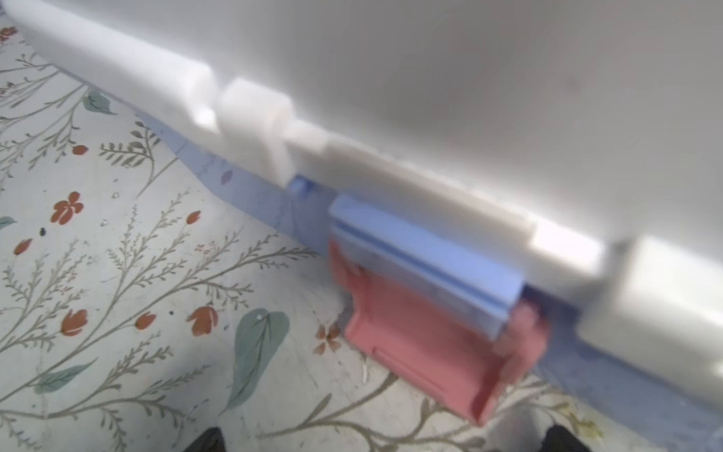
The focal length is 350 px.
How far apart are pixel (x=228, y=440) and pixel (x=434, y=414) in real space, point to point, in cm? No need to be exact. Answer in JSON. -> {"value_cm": 7}
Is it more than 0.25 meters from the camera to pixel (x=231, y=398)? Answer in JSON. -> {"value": false}
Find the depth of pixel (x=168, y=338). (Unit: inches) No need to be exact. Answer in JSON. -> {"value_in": 5}
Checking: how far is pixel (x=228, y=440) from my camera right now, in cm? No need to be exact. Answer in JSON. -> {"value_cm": 11}
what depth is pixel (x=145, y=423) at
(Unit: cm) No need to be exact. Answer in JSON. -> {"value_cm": 12}
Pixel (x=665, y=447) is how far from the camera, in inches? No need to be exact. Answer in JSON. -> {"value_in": 3}
